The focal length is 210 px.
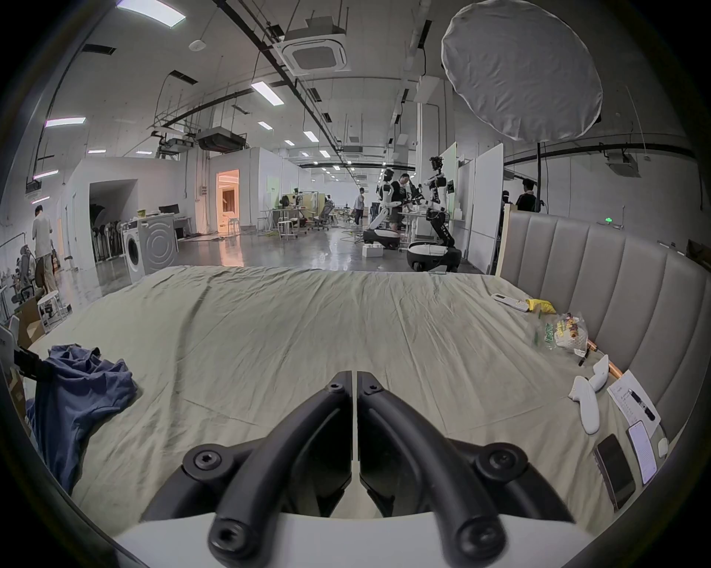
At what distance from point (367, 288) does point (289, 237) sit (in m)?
5.000

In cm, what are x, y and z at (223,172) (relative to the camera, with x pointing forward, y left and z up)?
(584.9, 469.9, 397.8)

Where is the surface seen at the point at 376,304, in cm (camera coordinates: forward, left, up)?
(63.2, -6.4, -6.0)

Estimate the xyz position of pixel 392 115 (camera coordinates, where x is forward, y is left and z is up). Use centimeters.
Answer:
(556.2, -123.9, 571.1)

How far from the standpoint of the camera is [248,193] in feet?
20.069

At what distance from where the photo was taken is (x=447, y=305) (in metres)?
0.634

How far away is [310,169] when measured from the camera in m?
6.562

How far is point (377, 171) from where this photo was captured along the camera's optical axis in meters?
6.410

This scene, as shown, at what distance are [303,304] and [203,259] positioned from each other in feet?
13.304

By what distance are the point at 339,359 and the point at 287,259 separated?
129.39 inches

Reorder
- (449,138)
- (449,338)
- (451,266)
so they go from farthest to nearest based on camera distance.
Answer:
1. (449,138)
2. (451,266)
3. (449,338)

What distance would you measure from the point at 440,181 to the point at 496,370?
2453 mm

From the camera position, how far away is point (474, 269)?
279.6 cm

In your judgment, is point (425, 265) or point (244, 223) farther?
point (244, 223)

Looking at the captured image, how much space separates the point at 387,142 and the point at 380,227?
4.577 meters

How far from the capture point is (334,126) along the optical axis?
6271 millimetres

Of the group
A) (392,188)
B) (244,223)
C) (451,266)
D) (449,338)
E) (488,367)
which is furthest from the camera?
(244,223)

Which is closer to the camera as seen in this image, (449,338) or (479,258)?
(449,338)

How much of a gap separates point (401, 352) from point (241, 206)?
7663 millimetres

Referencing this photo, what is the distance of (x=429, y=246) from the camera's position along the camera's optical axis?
2548mm

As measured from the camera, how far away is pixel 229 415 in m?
0.237

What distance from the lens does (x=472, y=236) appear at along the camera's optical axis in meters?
2.986

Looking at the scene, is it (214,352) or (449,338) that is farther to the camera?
(449,338)
